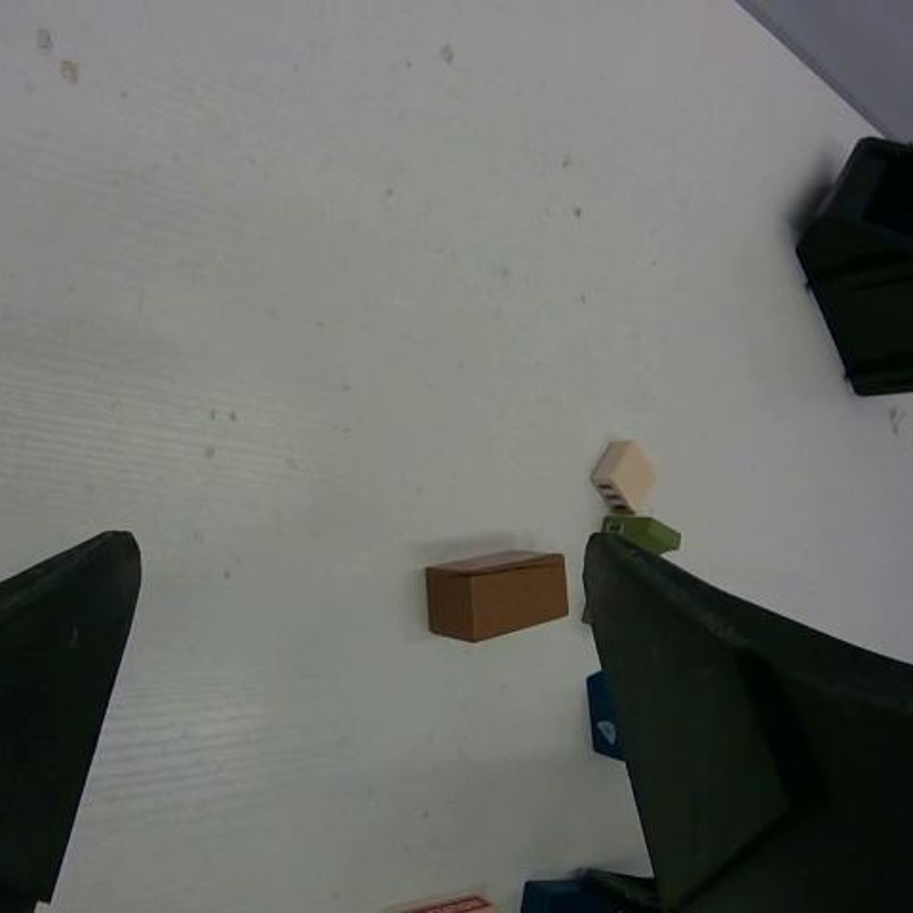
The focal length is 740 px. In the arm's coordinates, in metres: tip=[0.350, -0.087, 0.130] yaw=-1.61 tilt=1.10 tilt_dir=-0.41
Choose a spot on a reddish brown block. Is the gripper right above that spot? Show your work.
Reddish brown block: pixel (497, 594)
Going straight down, the gripper lands at: (144, 575)
Offset right in the picture: about 0.142 m
Offset up in the picture: about -0.008 m
Picture right, in the arm's axes = (cos(yaw), sin(yaw)) = (cos(-1.61), sin(-1.61)) = (-0.039, -0.999)
Picture up, in the arm's axes = (-sin(yaw), cos(yaw)) = (0.999, -0.039)
Move = offset right * picture right + offset up * picture up = 0.142 * (-0.039, -0.999) + (-0.008) * (0.999, -0.039) = (-0.014, -0.142) m
New position = tip + move = (0.350, -0.087) + (-0.014, -0.142) = (0.336, -0.229) m
Distance to move = sqrt((-0.014)^2 + (-0.142)^2) = 0.143 m
Lined up (within 0.02 m)? 0.143 >= 0.02, so no
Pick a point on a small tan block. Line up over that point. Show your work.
Small tan block: pixel (624, 472)
Going straight down, the gripper lands at: (144, 575)
Offset right in the picture: about 0.253 m
Offset up in the picture: about 0.053 m
Picture right, in the arm's axes = (cos(yaw), sin(yaw)) = (cos(-1.61), sin(-1.61)) = (-0.039, -0.999)
Picture up, in the arm's axes = (-sin(yaw), cos(yaw)) = (0.999, -0.039)
Move = offset right * picture right + offset up * picture up = 0.253 * (-0.039, -0.999) + 0.053 * (0.999, -0.039) = (0.043, -0.255) m
New position = tip + move = (0.350, -0.087) + (0.043, -0.255) = (0.393, -0.342) m
Distance to move = sqrt(0.043^2 + (-0.255)^2) = 0.259 m
Lined up before moving (within 0.02 m)? 0.259 >= 0.02, so no
